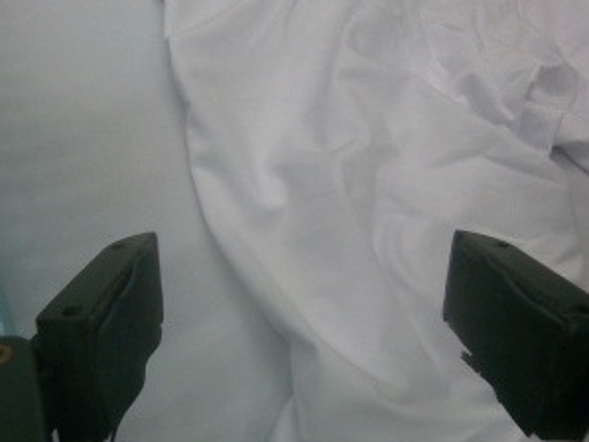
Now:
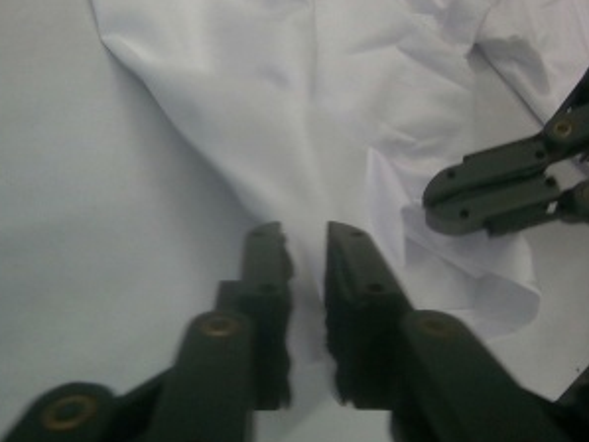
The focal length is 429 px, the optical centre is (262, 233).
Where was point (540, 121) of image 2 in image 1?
out of view
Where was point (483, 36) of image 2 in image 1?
[561, 140]
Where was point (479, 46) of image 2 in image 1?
[560, 148]
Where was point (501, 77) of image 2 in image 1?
[588, 174]
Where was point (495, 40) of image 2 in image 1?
[575, 142]
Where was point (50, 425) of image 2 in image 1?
on the gripper
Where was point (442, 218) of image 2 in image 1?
moved
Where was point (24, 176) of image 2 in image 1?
hidden
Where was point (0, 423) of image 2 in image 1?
out of view
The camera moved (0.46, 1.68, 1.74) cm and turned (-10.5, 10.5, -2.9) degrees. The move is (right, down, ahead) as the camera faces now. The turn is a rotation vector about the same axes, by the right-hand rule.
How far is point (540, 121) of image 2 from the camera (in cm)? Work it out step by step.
In image 1: out of view, so can't triangulate
Depth by eye ≈ 23.5 cm
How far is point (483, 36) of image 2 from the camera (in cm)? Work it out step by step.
In image 1: (561, 140)
Lens distortion: small
Corrected for the turn = (561, 140) rotated by (10.5, -10.5, 2.9) degrees = (474, 81)
Shift in y = 81 − 36 = 45 px
Pixels from centre = 81 − 233 = -152 px
Depth = (focal length × move down − pixels from centre × move ahead) / shift = (429 × 1.68 − (-152) × 1.74) / 45 = (720.72 − (-264.48)) / 45 = 985.2 / 45 = 21.9 cm
